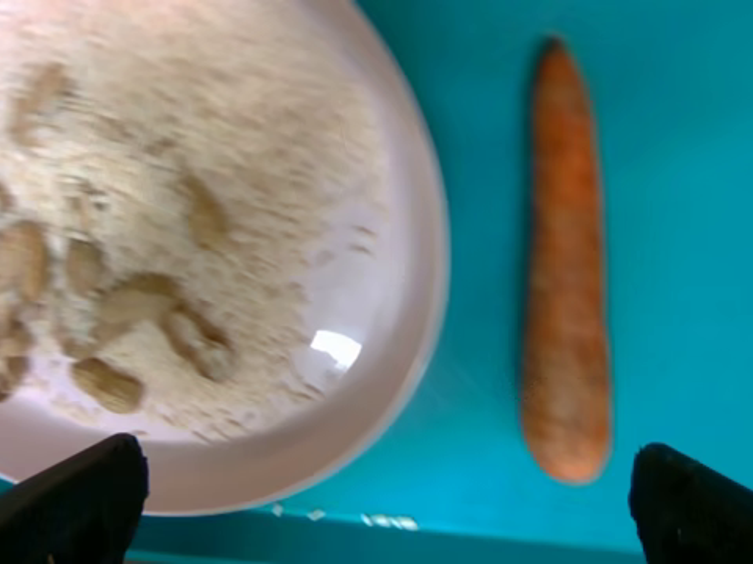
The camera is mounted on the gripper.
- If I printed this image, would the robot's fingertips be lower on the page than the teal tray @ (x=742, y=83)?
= yes
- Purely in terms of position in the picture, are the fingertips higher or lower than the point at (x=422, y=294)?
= lower
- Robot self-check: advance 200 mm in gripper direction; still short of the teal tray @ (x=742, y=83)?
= no
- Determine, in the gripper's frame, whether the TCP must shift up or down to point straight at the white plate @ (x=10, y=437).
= down
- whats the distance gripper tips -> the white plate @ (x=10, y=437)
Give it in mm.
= 157
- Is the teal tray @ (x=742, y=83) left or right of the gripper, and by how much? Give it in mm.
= 97 to the right
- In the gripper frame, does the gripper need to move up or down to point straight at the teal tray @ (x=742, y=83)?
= up
